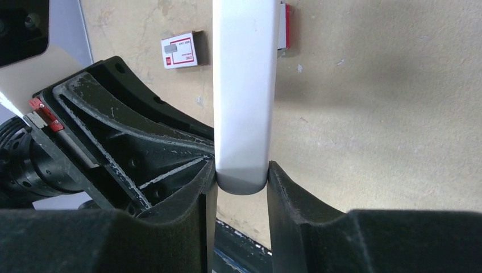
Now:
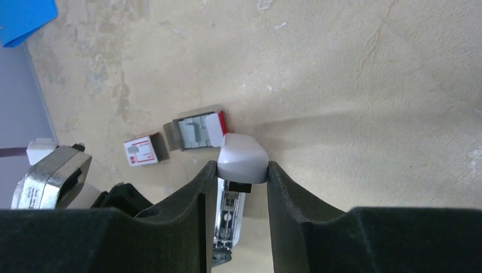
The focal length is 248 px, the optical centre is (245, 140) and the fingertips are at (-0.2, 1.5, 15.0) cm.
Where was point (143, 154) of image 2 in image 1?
[182, 54]
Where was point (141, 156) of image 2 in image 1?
[179, 56]
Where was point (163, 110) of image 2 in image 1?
[212, 4]
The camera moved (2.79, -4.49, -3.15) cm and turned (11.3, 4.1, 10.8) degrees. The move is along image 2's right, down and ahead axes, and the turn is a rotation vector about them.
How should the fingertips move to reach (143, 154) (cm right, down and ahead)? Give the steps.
Same point in image 1: (182, 54)
Lens distortion: small
Corrected for the turn = (182, 54) rotated by (-11.3, -4.1, -10.8) degrees = (156, 119)
Shift in y = 119 - 154 = -35 px
Pixels from centre = 119 - 140 = -21 px
Depth = (focal length · move down - pixels from centre · move ahead) / shift = (248 · (-4.49) - (-21) · (-3.15)) / (-35) = (-1113.52 - 66.15) / (-35) = -1179.67 / (-35) = 33.7 cm
Right of the camera = (x - centre x) · depth / focal length = (143 - 245) · 33.7 / 248 = -13.9 cm
Down from the camera = (y - centre y) · depth / focal length = (154 - 140) · 33.7 / 248 = 1.9 cm
Offset = (right, down, depth) - fingertips = (-13.9, 1.9, 33.7) - (-0.2, 1.5, 15.0) = (-13.7, 0.4, 18.7) cm
Between the fingers? no
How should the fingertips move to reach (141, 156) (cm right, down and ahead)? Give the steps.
Same point in image 1: (179, 56)
Lens distortion: small
Corrected for the turn = (179, 56) rotated by (-11.3, -4.1, -10.8) degrees = (153, 121)
Shift in y = 121 - 156 = -35 px
Pixels from centre = 121 - 140 = -19 px
Depth = (focal length · move down - pixels from centre · move ahead) / shift = (248 · (-4.49) - (-19) · (-3.15)) / (-35) = (-1113.52 - 59.85) / (-35) = -1173.37 / (-35) = 33.5 cm
Right of the camera = (x - centre x) · depth / focal length = (141 - 245) · 33.5 / 248 = -14.0 cm
Down from the camera = (y - centre y) · depth / focal length = (156 - 140) · 33.5 / 248 = 2.2 cm
Offset = (right, down, depth) - fingertips = (-14.0, 2.2, 33.5) - (-0.2, 1.5, 15.0) = (-13.8, 0.7, 18.5) cm
Between the fingers? no
